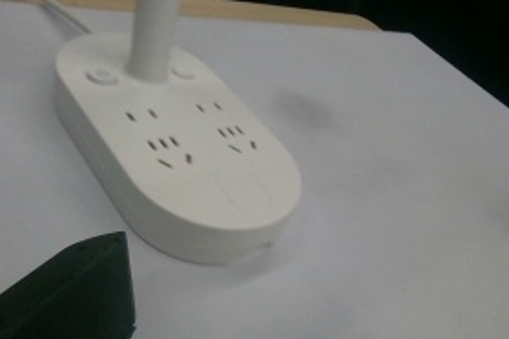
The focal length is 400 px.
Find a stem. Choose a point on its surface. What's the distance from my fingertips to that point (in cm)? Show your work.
Where the fingertips would meet: at (322, 245), depth ≈ 11.4 cm
Stem: at (150, 35), depth ≈ 21.7 cm
Ahead = object depth − fingertip depth = 21.7 − 11.4 = 10.3 cm
Right of the fingertips ≈ -8.5 cm
Down from the fingertips ≈ -10.9 cm
Total distance = √(ahead² + right² + down²) = √(10.3² + (-8.5)² + (-10.9)²) = 17.2 cm
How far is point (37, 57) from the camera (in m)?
0.264
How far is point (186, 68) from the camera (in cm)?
25.9
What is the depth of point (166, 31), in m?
0.218
